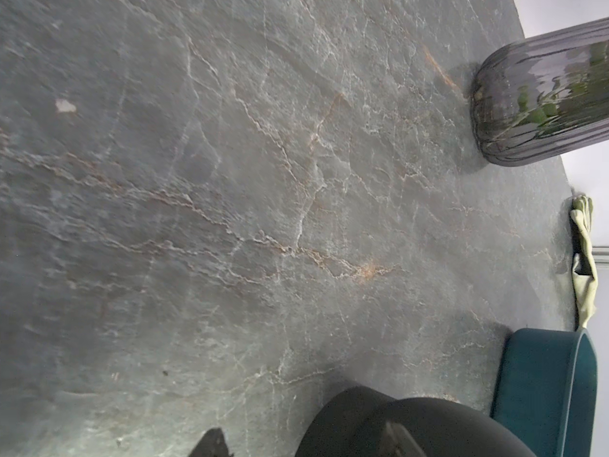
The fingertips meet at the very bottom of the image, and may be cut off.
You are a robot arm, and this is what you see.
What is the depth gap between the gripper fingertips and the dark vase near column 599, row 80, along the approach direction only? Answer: roughly 8.5 in
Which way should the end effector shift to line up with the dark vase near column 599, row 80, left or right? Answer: right
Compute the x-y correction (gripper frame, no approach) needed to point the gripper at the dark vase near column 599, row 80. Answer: 8.9 in to the right, 3.6 in up
